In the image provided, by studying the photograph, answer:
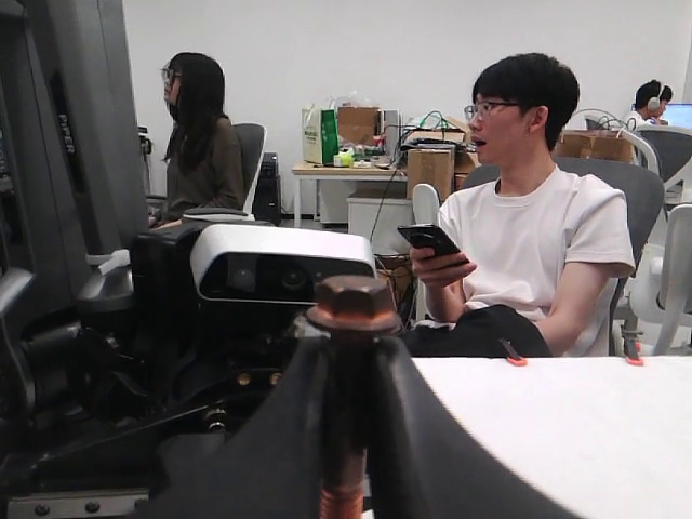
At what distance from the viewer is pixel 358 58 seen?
139.72 inches

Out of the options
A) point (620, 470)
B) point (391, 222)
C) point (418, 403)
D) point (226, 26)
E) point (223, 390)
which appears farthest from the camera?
point (226, 26)

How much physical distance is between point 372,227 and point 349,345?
275.0 cm

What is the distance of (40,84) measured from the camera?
32.2 cm

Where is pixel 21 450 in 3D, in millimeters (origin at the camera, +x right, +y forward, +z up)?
(-209, 336, -135)

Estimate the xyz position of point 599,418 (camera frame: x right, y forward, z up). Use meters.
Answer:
(0.244, 0.525, -0.180)

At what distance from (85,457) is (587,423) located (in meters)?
0.474

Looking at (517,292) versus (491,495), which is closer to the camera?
(491,495)

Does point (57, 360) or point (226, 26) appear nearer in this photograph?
point (57, 360)

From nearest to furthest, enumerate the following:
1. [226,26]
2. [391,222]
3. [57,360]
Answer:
1. [57,360]
2. [391,222]
3. [226,26]

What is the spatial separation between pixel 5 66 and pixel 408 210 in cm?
242.6

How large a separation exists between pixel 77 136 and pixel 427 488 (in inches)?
10.97

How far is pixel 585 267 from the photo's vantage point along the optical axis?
39.31 inches

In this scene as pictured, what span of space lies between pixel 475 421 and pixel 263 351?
1.212 ft

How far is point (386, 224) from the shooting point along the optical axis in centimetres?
278.3

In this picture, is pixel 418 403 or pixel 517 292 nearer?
pixel 418 403

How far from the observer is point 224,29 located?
349.6 centimetres

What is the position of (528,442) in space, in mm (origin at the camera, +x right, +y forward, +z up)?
(160, 483, -188)

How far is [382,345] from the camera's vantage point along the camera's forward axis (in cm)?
11.2

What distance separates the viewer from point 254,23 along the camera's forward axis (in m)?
3.486

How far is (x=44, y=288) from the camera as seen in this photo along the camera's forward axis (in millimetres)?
343

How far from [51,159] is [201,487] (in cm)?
32.8

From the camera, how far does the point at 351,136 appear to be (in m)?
3.509
